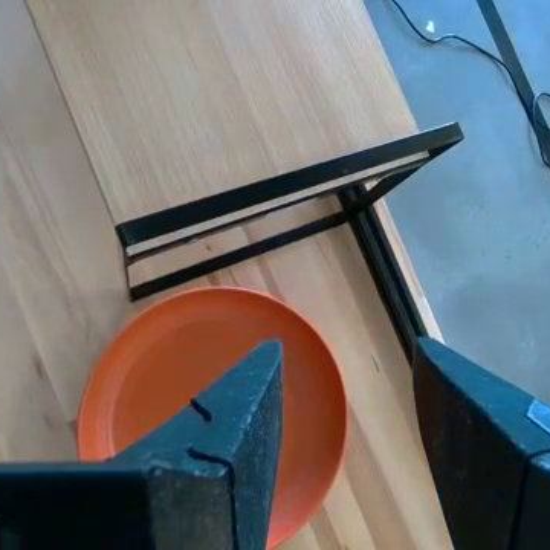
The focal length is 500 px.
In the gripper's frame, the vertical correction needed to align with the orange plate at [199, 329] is 12 cm down.
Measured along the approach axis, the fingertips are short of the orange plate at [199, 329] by 25 cm.
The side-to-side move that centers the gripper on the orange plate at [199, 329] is 9 cm to the left.
